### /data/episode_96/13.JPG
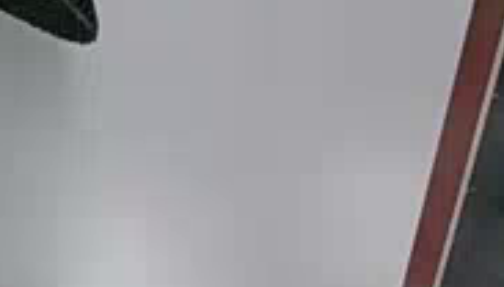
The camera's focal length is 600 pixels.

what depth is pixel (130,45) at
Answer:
262 mm
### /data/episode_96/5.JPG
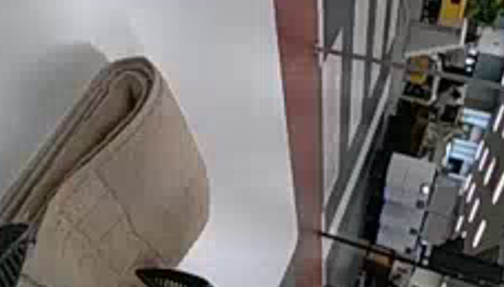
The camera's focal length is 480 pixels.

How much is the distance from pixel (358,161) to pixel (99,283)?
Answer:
6600 mm
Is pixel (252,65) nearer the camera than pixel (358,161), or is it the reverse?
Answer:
pixel (252,65)
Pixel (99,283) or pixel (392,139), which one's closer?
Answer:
pixel (99,283)
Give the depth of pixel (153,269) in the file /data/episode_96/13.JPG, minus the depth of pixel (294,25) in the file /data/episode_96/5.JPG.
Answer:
-2811 mm
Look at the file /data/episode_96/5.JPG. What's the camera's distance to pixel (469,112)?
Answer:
9235 mm
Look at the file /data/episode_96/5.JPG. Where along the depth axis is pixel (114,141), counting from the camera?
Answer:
311 mm
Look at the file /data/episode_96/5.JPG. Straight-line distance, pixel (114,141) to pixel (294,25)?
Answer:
2933 mm
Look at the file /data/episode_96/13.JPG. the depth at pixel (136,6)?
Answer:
258 mm
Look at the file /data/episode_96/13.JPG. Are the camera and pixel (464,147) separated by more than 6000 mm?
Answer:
nope
